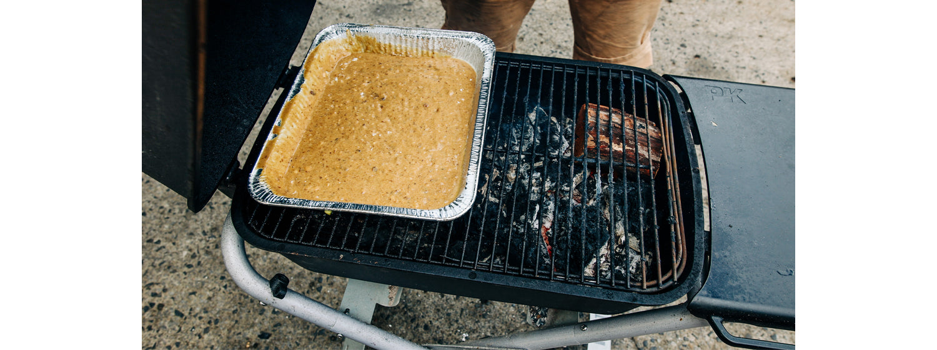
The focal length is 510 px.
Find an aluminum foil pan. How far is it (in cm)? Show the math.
Position in the image: (406, 42)
Endpoints: (265, 203), (494, 44)
Apparent size = sqrt((494 - 265)^2 + (203 - 44)^2) = 279 px
Actual size: about 36.3 cm
Depth = focal length * actual size / apparent size = 510 * 36.3 / 279 = 66.4 cm
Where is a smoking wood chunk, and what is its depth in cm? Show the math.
Position in the image: (616, 138)
Endpoints: (576, 123), (661, 153)
Apparent size = sqrt((661 - 576)^2 + (153 - 123)^2) = 90 px
Actual size: about 10.9 cm
Depth = focal length * actual size / apparent size = 510 * 10.9 / 90 = 61.8 cm
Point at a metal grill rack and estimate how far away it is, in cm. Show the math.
Position in the image: (531, 196)
Endpoints: (254, 244), (685, 170)
Apparent size = sqrt((685 - 254)^2 + (244 - 170)^2) = 437 px
Actual size: about 50.0 cm
Depth = focal length * actual size / apparent size = 510 * 50.0 / 437 = 58.4 cm
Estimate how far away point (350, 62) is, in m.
0.69
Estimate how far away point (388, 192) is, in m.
0.57
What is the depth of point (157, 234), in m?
0.90
